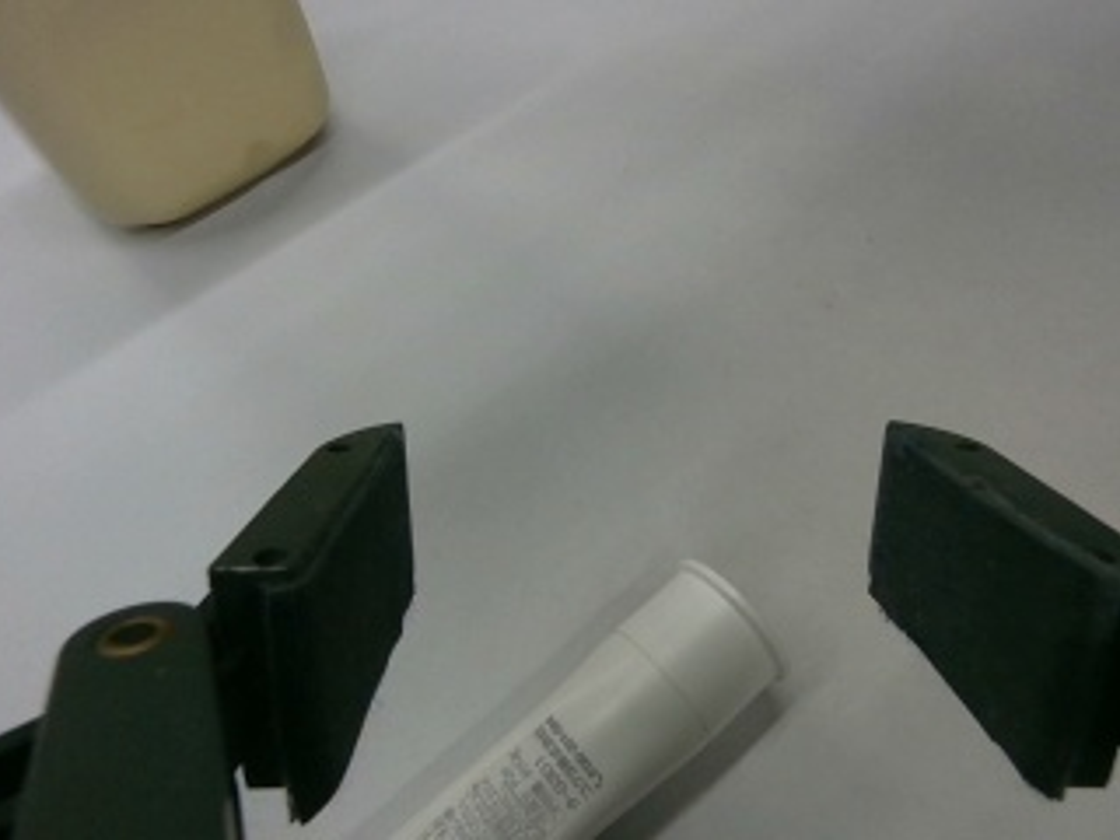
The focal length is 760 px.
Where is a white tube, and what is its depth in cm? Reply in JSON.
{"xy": [582, 736], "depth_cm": 11.9}
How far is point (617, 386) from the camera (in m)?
0.185
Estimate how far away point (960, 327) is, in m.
0.186
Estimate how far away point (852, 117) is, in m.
0.237
